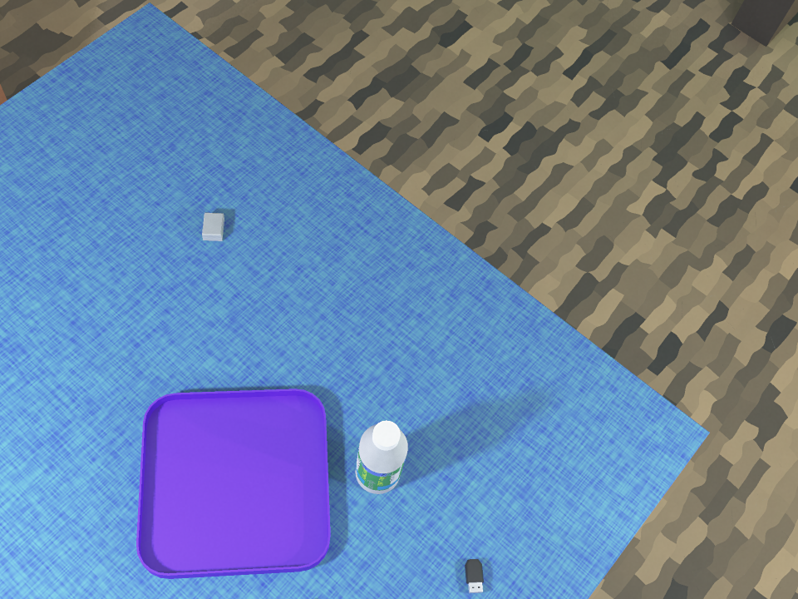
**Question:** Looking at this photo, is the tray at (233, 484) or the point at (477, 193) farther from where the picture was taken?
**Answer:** the point at (477, 193)

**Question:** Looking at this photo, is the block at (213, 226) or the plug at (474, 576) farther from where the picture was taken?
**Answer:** the block

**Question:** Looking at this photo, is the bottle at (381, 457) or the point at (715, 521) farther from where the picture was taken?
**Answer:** the point at (715, 521)

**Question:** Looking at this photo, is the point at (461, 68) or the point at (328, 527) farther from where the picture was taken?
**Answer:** the point at (461, 68)

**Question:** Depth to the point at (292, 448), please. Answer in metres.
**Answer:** roughly 1.161 m

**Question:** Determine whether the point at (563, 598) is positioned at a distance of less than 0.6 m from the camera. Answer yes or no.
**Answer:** no

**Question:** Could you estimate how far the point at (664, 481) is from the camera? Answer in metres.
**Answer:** roughly 1.187 m

